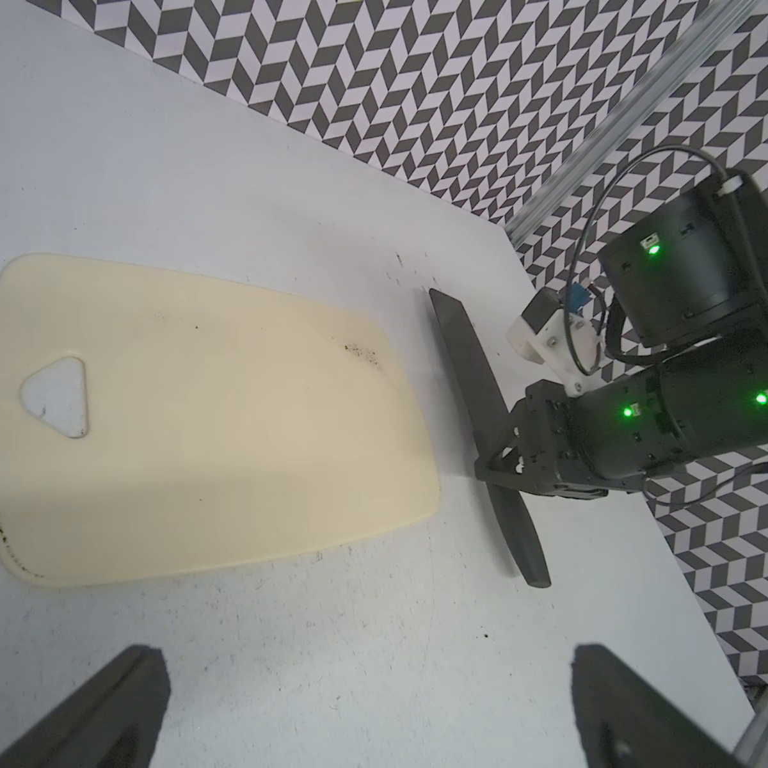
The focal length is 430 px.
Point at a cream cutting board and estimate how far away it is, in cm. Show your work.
Position in the image: (253, 449)
Opposite edges: (182, 273), (218, 566)
Size in pixels = √((218 − 182)² + (566 − 273)²) = 295 px
Actual size ≈ 20.0 cm
Distance from the camera = focal length × actual size / size in pixels = 430 × 20.0 / 295 = 29.2 cm
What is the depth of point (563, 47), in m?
0.575
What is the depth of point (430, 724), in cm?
26.7
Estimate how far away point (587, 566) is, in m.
0.440
